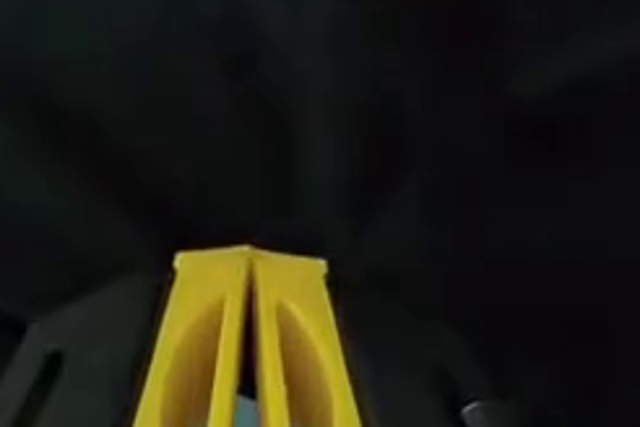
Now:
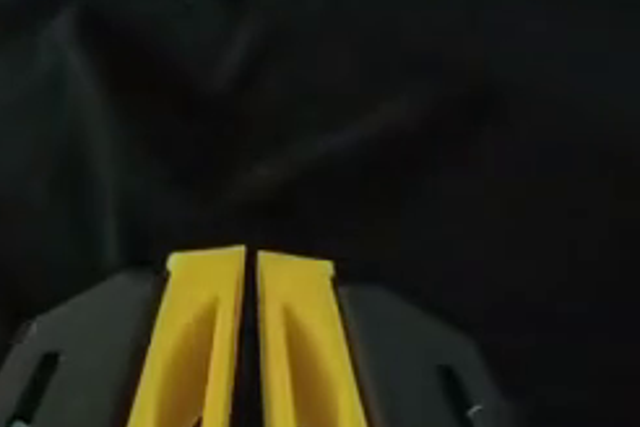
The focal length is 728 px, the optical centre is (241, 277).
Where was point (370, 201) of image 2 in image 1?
out of view
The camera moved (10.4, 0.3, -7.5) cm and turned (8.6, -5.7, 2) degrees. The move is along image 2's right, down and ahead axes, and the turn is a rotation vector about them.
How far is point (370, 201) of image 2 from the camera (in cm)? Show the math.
In image 1: out of view, so can't triangulate
Depth by eye ≈ 26.2 cm
